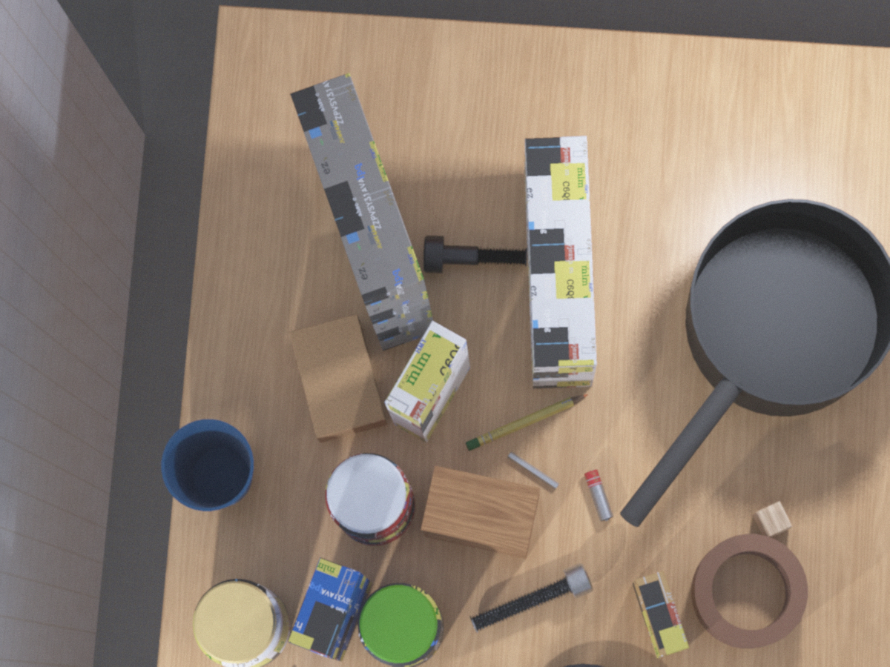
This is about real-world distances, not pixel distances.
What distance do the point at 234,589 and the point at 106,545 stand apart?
80.8 cm

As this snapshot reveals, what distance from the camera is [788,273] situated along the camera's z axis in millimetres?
2347

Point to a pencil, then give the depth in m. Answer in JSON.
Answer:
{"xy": [523, 422], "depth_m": 2.327}

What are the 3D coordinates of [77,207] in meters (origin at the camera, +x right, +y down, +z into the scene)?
(-0.418, -0.144, 2.660)

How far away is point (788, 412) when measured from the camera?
7.508 ft

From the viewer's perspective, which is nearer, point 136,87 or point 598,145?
point 598,145

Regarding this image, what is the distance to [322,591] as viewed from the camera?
7.032 ft

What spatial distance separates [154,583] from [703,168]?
3.253ft

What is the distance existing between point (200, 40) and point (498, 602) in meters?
1.075

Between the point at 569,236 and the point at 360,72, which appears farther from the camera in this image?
the point at 360,72

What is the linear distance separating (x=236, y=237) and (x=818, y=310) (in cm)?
59.1

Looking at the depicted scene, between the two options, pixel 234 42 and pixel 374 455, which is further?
pixel 234 42

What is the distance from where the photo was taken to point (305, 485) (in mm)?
2333

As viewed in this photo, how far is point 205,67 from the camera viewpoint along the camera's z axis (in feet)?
10.073

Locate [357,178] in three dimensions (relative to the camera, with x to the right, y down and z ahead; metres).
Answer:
(-0.078, -0.138, 2.081)

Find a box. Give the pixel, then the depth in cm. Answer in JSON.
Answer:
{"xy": [660, 614], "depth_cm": 221.9}

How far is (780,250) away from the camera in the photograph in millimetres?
2351

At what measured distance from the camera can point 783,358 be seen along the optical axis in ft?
7.657

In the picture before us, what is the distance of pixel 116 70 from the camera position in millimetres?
3074
